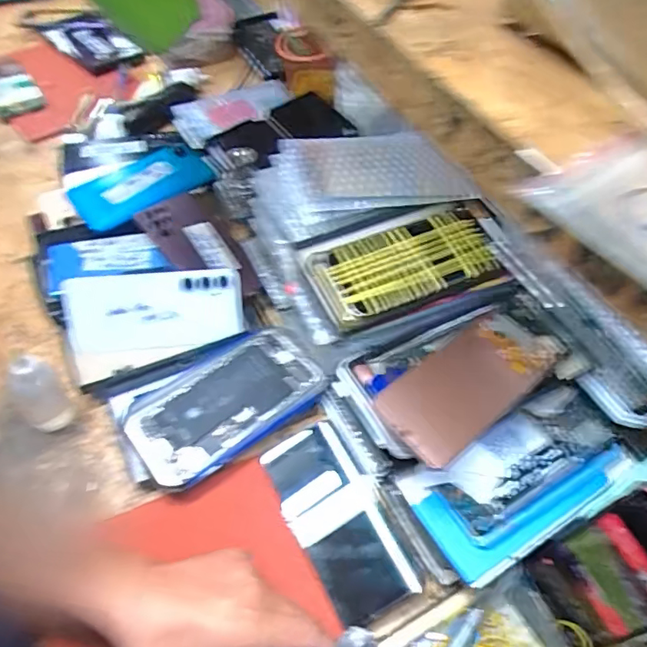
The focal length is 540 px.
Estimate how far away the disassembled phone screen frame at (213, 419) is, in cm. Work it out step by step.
Opposite edges: (140, 460), (313, 357)
Physical size ≈ 18.4 cm
Size in the image = √((313 − 140)² + (460 − 357)²) = 201 px
Distance from the camera = focal length × physical size / size in the image = 540 × 18.4 / 201 = 49.4 cm
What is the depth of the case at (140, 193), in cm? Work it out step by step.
Opposite edges: (78, 213), (202, 155)
Physical size ≈ 15.7 cm
Size in the image = √((202 − 78)² + (213 − 155)²) = 137 px
Distance from the camera = focal length × physical size / size in the image = 540 × 15.7 / 137 = 61.9 cm
